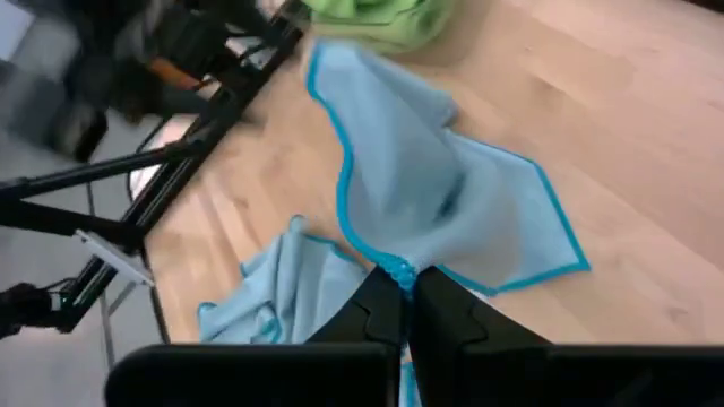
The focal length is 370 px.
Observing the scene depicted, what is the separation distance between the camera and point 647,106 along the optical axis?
30.3 centimetres

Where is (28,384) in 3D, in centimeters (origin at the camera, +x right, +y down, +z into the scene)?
(-236.8, 127.2, 256.5)

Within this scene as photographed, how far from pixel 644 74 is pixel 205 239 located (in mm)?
593

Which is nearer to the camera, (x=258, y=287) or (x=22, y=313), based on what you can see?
(x=258, y=287)

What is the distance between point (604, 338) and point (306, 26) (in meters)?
0.569

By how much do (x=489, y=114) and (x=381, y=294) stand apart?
0.348 meters

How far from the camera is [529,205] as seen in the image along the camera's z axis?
1.080 feet

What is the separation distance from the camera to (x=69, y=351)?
2.394 m

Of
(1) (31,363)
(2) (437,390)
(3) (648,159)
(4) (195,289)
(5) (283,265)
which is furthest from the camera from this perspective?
(1) (31,363)

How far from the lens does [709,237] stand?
0.261 metres

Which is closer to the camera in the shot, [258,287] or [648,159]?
[648,159]

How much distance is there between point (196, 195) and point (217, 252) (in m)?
0.134

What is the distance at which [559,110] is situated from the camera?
1.120 ft

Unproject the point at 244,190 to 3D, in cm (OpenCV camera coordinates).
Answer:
(-18.2, -2.4, 56.3)

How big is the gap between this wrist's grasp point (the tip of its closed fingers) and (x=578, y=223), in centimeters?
26.5

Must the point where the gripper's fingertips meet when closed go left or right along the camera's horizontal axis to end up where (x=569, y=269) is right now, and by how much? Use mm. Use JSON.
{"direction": "right", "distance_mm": 163}

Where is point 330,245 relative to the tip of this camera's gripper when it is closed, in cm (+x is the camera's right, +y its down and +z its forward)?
(-4.7, 2.7, 30.8)

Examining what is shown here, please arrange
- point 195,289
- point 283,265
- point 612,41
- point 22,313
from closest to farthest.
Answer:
point 612,41, point 283,265, point 195,289, point 22,313

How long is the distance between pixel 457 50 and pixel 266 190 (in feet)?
1.046

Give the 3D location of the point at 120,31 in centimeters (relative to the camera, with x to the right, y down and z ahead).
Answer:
(-13.8, -10.0, 20.6)

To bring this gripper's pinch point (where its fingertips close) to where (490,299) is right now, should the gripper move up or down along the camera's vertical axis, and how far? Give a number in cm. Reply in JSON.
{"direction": "down", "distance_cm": 6.7}

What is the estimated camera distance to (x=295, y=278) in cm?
41.3

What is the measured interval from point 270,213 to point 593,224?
38.9 cm

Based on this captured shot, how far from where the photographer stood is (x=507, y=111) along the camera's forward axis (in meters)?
0.369

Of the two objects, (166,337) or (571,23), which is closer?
(571,23)

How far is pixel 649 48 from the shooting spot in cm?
31.3

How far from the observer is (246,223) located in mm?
541
